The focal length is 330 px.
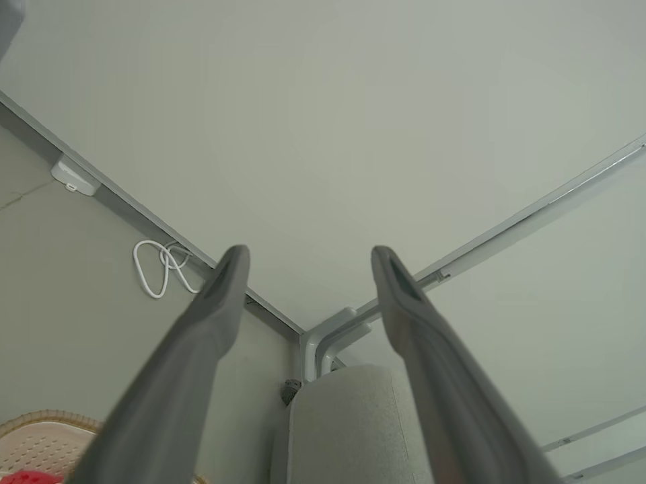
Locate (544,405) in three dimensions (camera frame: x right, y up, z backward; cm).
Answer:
(82.6, -61.1, -121.4)

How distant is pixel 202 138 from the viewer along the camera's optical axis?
658 mm

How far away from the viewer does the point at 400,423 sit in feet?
1.83

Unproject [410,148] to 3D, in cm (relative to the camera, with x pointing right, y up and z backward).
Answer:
(18.5, 19.6, -68.3)

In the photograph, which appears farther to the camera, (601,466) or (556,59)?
(601,466)

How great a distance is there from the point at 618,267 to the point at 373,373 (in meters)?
0.75

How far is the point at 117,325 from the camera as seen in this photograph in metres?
0.62

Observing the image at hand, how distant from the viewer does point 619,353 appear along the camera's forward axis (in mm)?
1062

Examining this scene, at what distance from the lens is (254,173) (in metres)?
0.70

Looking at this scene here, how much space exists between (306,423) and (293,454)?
0.188ft

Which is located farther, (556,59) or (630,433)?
(630,433)

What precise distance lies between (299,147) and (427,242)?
1.289 ft

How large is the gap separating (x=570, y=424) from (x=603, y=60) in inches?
54.10

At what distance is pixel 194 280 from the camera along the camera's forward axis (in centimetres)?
84.4

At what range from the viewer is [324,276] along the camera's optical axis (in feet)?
2.85

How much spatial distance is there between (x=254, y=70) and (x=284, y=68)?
5.6 cm

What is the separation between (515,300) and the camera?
3.024 feet

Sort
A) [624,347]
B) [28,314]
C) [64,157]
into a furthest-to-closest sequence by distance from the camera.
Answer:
[624,347] > [64,157] > [28,314]

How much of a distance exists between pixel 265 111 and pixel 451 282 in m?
0.64

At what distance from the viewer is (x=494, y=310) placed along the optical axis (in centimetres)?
94.2

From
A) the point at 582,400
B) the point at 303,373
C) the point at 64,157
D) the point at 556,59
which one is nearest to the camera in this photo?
the point at 556,59

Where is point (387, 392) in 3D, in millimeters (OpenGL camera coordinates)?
(120, -278, -612)

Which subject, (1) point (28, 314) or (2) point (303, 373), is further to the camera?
(2) point (303, 373)
